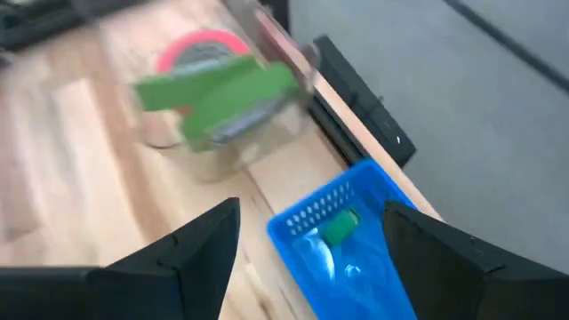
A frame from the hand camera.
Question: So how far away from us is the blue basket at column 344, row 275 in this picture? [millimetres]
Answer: 266

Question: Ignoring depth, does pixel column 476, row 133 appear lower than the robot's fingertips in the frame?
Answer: no

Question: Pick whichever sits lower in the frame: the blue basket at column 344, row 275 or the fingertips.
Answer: the blue basket at column 344, row 275

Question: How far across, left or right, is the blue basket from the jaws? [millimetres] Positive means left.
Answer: -44

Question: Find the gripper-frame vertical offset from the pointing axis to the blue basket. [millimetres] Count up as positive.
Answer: -136

